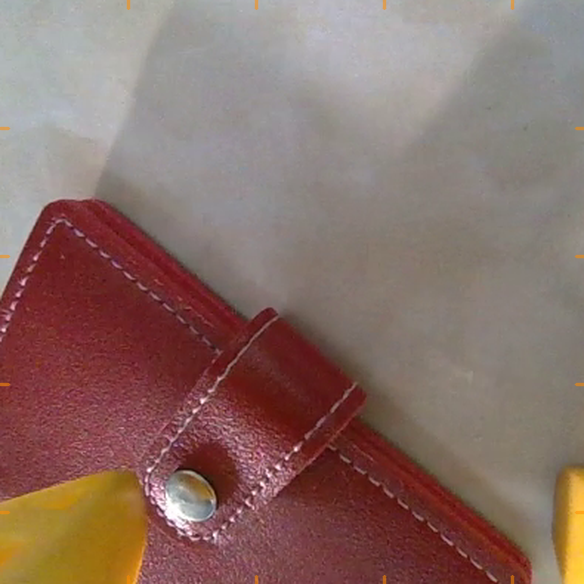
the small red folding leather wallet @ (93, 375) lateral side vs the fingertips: left
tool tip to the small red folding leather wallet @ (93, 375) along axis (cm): 2.1
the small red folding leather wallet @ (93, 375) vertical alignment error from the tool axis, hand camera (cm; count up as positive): 1.0
